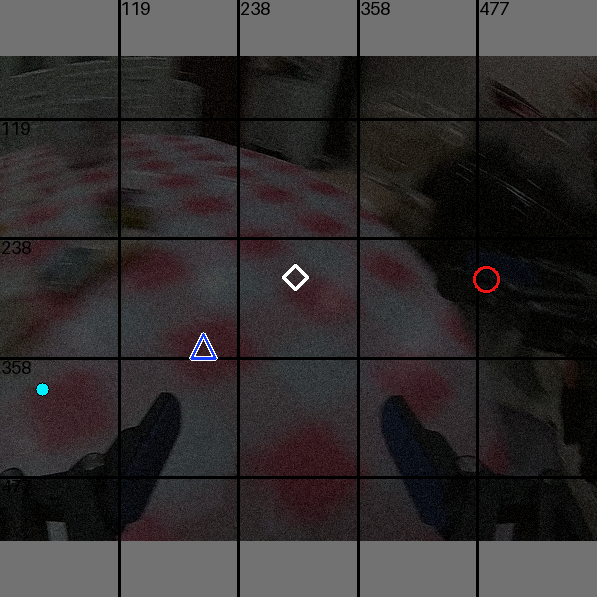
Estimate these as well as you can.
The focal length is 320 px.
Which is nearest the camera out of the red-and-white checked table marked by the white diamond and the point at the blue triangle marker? the point at the blue triangle marker
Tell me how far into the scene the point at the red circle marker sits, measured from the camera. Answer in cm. ~18.1 cm
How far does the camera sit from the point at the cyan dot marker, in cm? ~16.1 cm
